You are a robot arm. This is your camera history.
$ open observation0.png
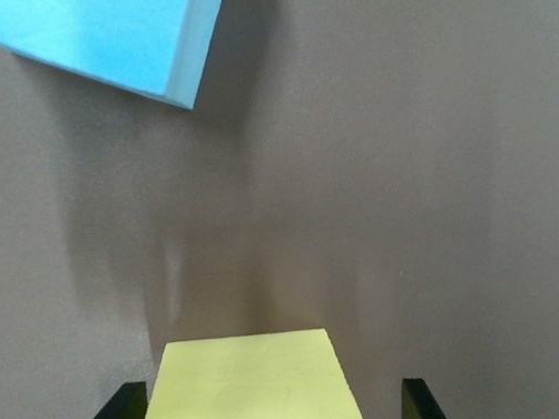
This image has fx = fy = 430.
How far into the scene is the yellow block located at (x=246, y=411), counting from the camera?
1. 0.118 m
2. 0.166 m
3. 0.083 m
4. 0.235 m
1.
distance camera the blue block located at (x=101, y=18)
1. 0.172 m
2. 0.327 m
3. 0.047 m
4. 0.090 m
4.
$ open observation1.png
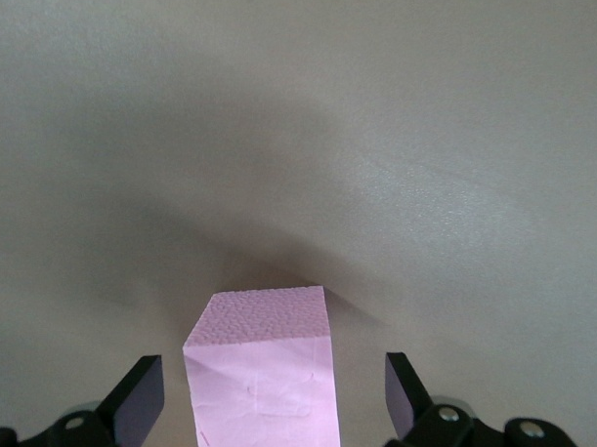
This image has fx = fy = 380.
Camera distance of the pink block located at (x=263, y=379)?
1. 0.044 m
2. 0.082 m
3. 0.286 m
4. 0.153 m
4.
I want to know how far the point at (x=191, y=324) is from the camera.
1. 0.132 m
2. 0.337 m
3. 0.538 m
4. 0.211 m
4.
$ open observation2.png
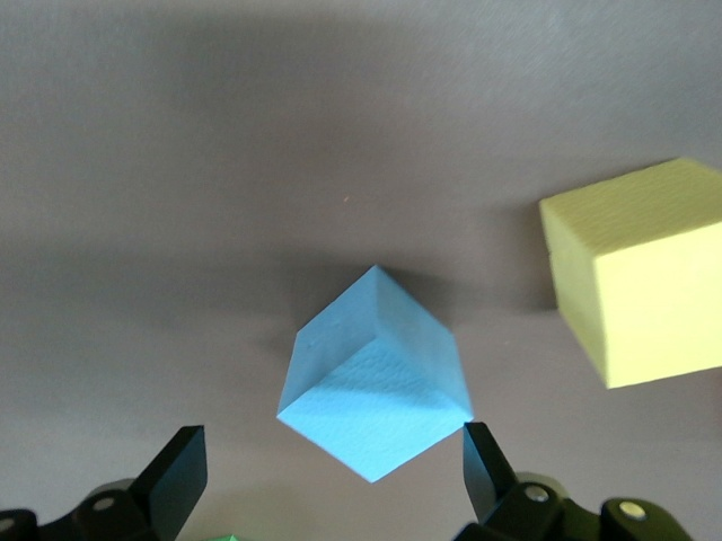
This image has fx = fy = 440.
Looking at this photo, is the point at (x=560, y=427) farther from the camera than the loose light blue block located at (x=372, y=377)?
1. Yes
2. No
1.
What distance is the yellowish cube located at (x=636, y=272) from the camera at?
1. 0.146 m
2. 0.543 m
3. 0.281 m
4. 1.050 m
1.
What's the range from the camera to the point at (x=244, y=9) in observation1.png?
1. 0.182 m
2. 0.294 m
1.
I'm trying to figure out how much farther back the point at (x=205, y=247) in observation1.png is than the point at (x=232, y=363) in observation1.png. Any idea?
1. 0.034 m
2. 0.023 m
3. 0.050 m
3.
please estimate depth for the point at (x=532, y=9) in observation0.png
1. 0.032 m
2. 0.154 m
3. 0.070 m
2.
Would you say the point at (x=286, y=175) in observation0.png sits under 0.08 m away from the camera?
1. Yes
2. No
2.
